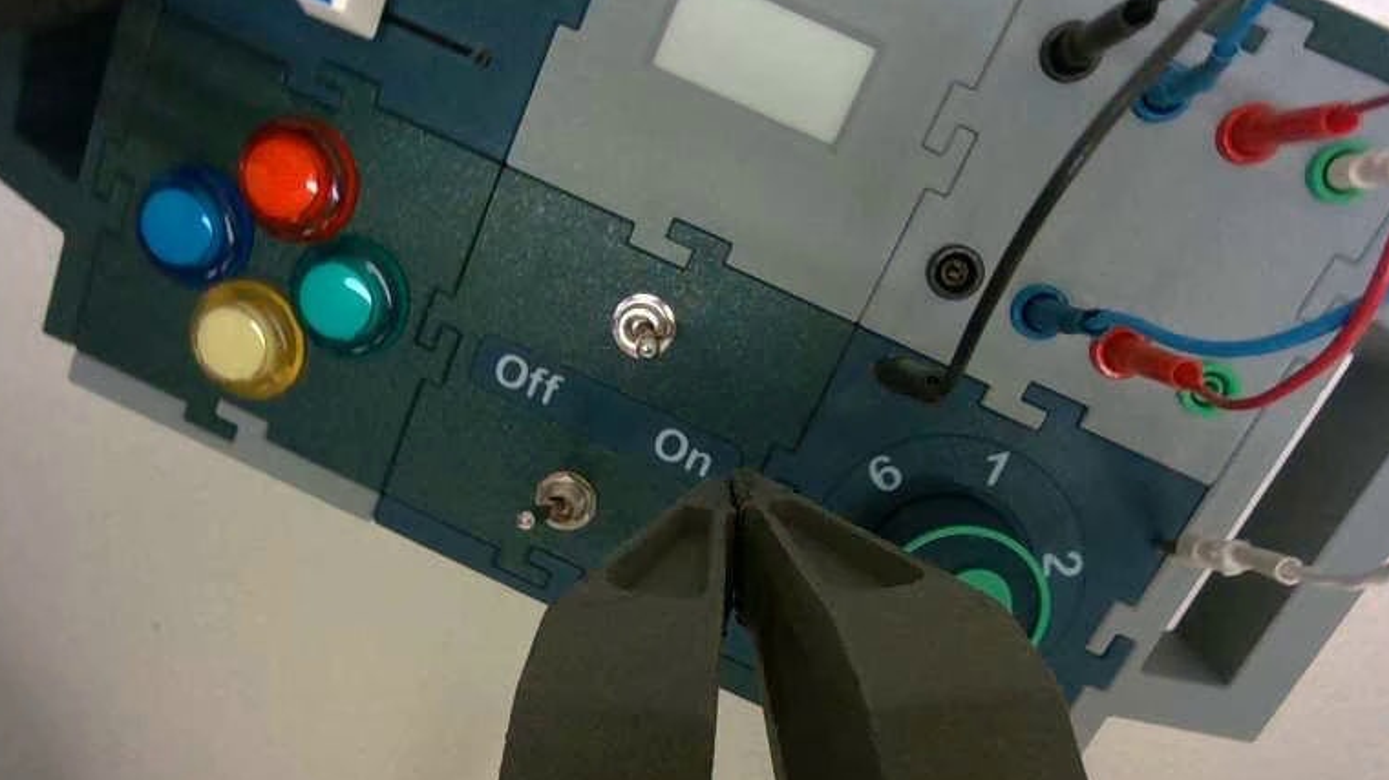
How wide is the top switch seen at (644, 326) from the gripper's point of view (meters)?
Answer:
0.017 m
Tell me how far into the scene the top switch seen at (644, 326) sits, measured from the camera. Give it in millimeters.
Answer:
204 mm
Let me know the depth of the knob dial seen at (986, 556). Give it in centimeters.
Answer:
18.7 cm
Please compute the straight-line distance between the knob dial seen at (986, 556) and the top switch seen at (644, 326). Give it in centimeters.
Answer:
10.2 cm
